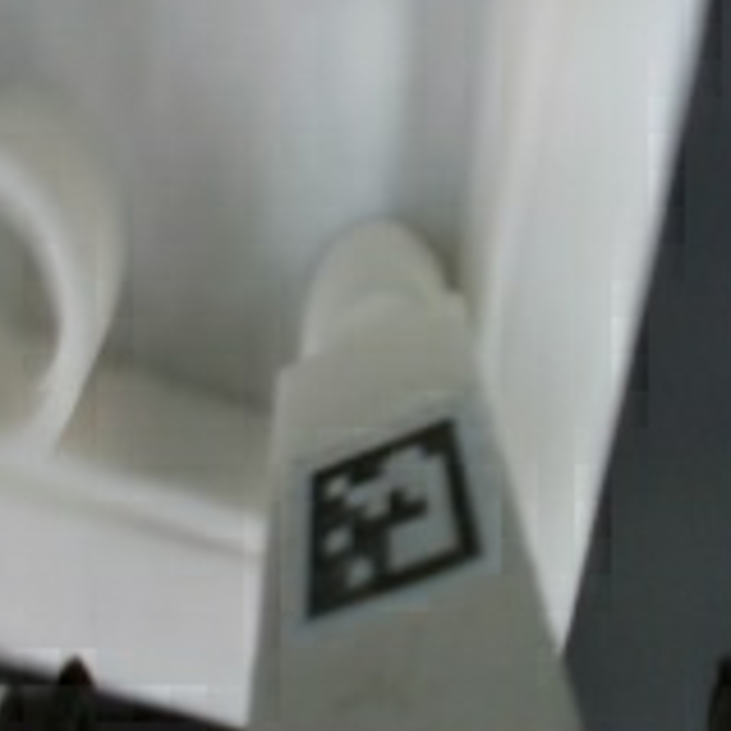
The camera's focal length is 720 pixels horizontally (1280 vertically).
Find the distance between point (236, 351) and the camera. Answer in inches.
6.0 inches.

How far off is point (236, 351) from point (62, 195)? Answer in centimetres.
3.9 centimetres.

